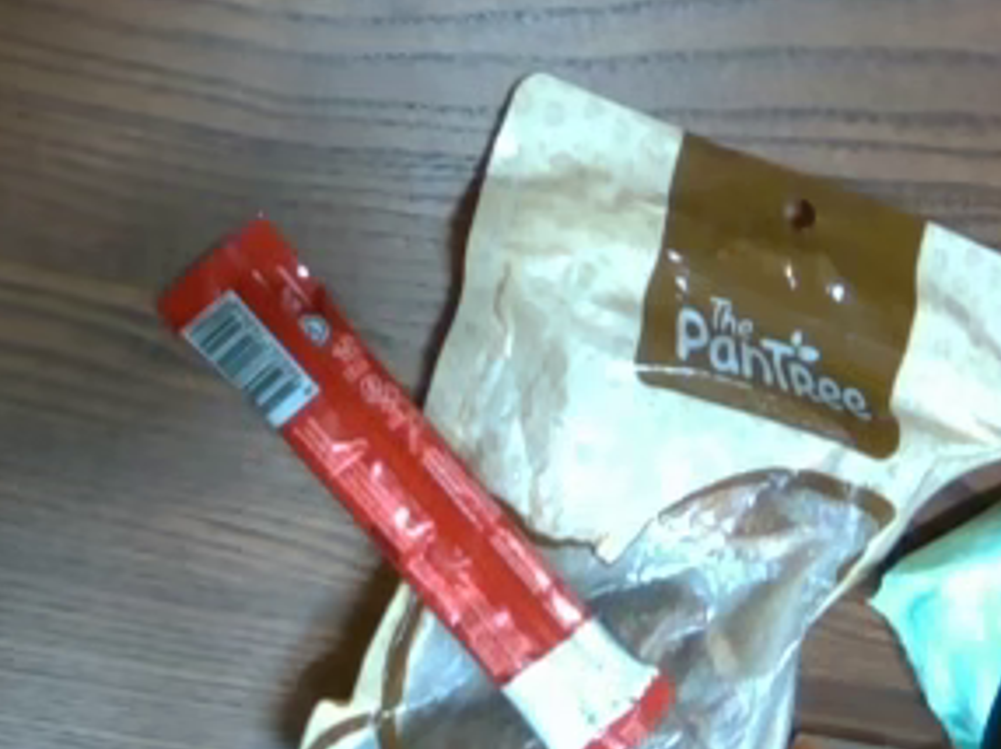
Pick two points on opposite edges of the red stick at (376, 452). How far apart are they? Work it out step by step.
Real span ≈ 15.9 cm
Endpoints: (203, 255), (636, 746)
Span in pixels = √((636 − 203)² + (746 − 255)²) = 655 px
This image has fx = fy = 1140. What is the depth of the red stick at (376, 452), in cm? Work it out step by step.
Depth = focal length × real span ÷ span in pixels = 1140 × 15.9 ÷ 655 = 27.7 cm
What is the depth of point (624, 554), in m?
0.277
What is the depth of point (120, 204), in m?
0.265
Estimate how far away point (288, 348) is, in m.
0.270
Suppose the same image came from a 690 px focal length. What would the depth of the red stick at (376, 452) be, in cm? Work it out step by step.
Depth = focal length × real span ÷ span in pixels = 690 × 15.9 ÷ 655 = 16.7 cm
